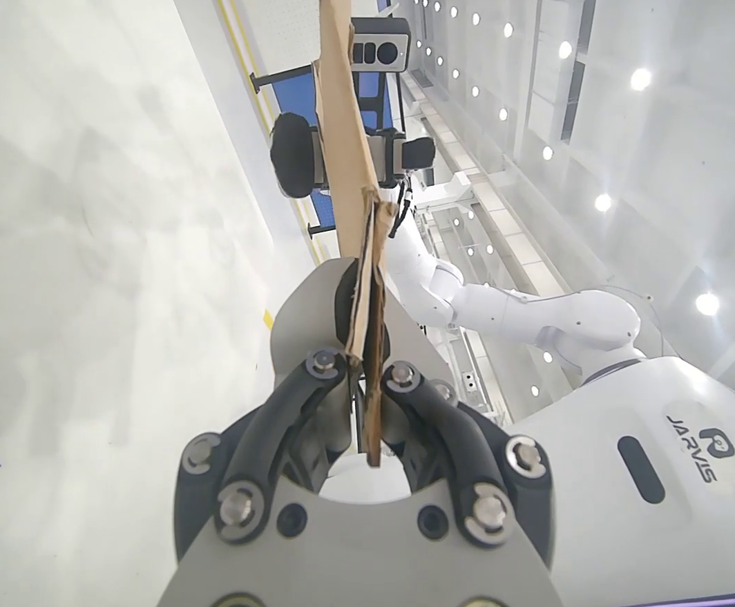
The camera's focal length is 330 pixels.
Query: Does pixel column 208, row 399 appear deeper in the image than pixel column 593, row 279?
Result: No.
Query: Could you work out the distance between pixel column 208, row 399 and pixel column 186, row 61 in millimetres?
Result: 420
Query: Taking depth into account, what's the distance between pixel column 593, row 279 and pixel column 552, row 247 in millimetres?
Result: 895
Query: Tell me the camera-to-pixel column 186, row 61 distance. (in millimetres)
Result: 394
